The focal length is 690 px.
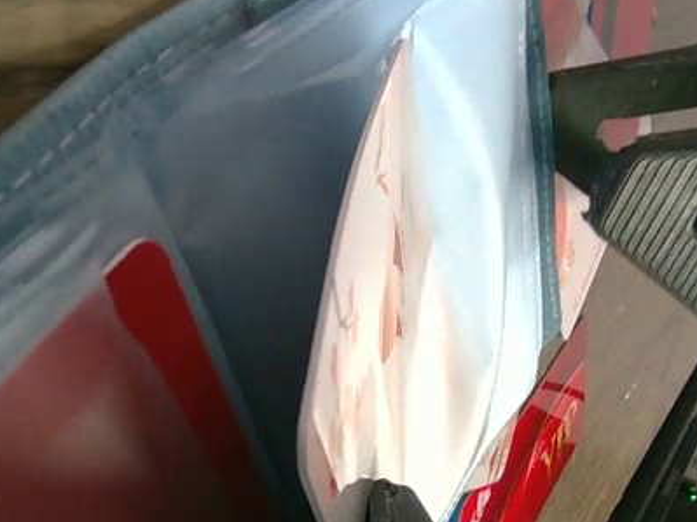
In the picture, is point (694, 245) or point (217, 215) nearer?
point (217, 215)

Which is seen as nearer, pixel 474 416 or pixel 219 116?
pixel 219 116

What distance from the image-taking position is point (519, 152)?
120 mm

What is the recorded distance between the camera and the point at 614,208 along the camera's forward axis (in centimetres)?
10.5

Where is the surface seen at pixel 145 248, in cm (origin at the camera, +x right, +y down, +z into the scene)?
(-2.0, -0.1, 6.7)

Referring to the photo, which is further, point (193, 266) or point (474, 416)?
point (474, 416)

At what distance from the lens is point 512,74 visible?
111 mm

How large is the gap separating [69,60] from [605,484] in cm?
29.8

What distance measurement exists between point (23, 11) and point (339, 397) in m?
0.049

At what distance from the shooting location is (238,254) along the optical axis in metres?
0.076

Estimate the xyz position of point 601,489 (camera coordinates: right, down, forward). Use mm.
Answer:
(110, 100, 293)

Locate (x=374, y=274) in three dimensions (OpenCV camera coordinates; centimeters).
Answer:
(0.3, 0.2, 8.5)

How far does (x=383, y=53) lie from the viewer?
8.7cm

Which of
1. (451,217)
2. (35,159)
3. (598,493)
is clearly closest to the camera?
(35,159)

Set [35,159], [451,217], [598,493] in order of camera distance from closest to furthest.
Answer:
[35,159]
[451,217]
[598,493]

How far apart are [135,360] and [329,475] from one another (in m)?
0.024

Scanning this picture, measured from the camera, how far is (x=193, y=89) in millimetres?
68

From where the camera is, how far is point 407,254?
0.094 m

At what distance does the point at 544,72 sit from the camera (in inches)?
4.91

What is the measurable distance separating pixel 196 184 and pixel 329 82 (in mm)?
22

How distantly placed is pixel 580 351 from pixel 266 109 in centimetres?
17.0

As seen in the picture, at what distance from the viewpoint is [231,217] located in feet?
0.245

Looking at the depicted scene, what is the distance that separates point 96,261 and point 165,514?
1.22 inches
